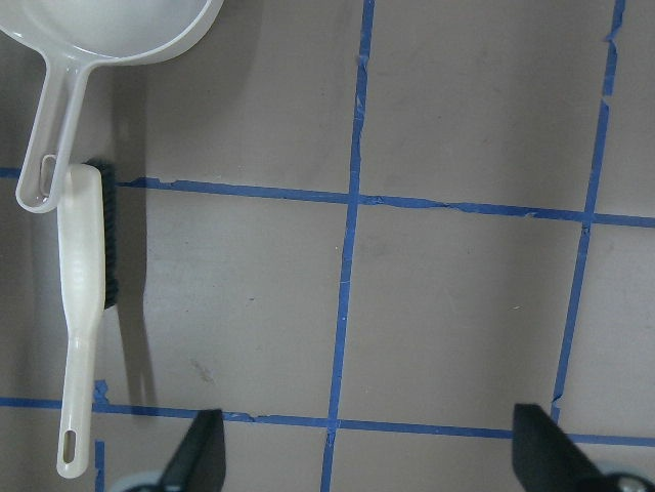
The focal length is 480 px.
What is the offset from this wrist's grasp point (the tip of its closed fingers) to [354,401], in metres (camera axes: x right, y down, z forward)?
(0.015, 0.107, 0.346)

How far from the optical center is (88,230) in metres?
0.417

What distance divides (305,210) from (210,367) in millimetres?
192

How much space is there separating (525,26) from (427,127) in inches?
5.16

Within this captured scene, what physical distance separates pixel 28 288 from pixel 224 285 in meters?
0.198

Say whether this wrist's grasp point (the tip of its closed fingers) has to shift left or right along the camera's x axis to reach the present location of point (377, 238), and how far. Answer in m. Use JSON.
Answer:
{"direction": "right", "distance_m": 0.036}

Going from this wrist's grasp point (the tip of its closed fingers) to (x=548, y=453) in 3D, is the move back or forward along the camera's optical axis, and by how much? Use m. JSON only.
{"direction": "back", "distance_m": 0.039}

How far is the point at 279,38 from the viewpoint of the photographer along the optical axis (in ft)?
1.471

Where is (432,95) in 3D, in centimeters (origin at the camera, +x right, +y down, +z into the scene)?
(9.9, -14.5, 45.9)

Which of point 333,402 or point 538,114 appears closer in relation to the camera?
point 538,114

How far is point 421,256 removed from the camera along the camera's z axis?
1.587 feet

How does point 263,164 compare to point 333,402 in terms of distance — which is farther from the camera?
point 333,402

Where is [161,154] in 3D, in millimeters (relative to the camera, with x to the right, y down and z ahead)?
(-164, -89, 462)

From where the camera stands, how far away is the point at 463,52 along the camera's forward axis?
454 millimetres

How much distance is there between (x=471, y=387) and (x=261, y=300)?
9.48 inches

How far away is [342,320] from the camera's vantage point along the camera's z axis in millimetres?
492

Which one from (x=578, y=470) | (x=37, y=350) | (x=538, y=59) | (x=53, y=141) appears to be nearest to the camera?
(x=578, y=470)

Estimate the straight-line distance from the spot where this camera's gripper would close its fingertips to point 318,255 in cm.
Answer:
32.5

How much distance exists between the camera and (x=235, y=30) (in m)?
0.447

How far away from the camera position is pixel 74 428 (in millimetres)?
414

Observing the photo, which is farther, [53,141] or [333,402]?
[333,402]

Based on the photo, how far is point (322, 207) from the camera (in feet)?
1.554

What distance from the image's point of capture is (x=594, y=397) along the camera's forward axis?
1.679 feet

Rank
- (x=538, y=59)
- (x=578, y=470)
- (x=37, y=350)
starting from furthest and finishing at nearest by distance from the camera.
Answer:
1. (x=37, y=350)
2. (x=538, y=59)
3. (x=578, y=470)

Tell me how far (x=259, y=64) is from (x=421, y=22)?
0.517ft

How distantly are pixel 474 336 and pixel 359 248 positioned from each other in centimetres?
15.3

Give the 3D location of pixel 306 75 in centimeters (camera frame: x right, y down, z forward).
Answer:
(-2.2, -16.3, 45.4)
